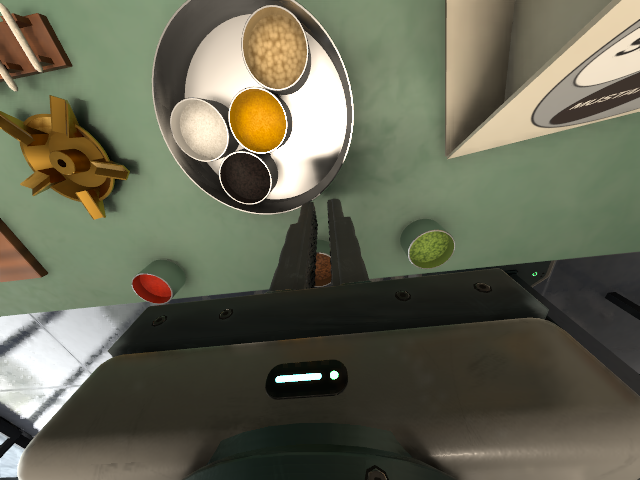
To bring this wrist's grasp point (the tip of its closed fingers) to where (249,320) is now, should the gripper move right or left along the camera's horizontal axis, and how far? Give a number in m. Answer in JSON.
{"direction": "left", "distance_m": 0.025}

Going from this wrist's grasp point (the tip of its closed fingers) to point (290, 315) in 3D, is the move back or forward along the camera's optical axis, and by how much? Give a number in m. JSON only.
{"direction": "back", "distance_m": 0.136}

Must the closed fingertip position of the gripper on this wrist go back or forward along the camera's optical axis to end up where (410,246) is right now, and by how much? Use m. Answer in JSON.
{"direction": "forward", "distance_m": 0.076}

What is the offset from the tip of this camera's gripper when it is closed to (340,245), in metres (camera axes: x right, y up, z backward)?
(0.009, -0.028, 0.082)

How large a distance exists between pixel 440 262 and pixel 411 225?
62mm

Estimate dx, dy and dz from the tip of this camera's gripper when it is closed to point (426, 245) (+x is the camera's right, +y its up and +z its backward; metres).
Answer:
(0.138, -0.032, -0.088)

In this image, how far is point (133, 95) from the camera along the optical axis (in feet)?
0.807

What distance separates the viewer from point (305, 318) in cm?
6.9

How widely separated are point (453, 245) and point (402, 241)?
0.061 meters

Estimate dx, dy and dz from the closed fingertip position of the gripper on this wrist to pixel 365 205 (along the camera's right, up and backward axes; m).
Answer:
(0.058, 0.021, -0.092)

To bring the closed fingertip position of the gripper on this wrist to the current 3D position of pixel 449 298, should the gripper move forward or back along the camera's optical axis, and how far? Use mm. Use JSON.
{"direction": "back", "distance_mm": 140}

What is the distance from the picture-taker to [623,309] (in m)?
1.209

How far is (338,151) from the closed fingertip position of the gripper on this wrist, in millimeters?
99

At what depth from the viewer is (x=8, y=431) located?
7.205 feet

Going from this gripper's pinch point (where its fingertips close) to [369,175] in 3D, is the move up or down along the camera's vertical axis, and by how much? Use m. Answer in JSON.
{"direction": "up", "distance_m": 0.055}

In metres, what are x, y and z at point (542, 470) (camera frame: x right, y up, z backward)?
(0.039, -0.040, -0.039)

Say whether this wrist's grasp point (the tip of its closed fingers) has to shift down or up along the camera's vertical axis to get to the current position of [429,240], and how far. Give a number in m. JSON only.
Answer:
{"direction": "down", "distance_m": 0.026}

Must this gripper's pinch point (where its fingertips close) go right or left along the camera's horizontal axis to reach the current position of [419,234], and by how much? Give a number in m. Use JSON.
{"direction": "right", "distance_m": 0.120}

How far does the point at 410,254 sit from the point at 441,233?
0.152 feet

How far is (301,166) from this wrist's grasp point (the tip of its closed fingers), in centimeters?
9.6
